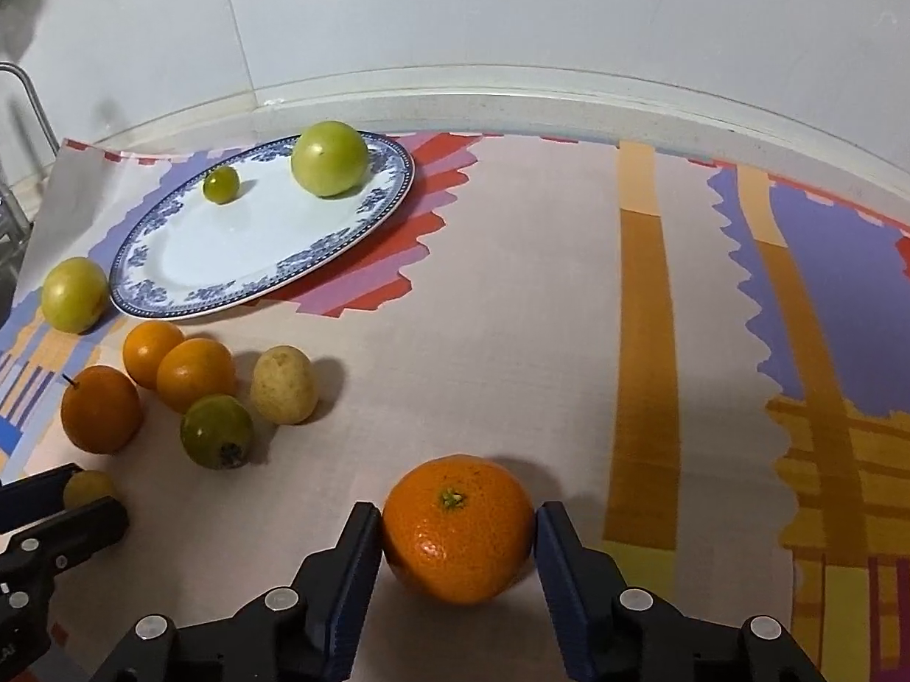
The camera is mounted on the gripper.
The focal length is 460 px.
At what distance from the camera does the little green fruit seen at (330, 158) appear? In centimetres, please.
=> 23.7 cm
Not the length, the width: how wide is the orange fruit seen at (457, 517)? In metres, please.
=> 0.038 m
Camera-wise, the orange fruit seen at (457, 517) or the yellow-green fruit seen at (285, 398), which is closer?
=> the orange fruit
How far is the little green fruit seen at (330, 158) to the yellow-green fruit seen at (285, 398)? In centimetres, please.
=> 16.6 cm
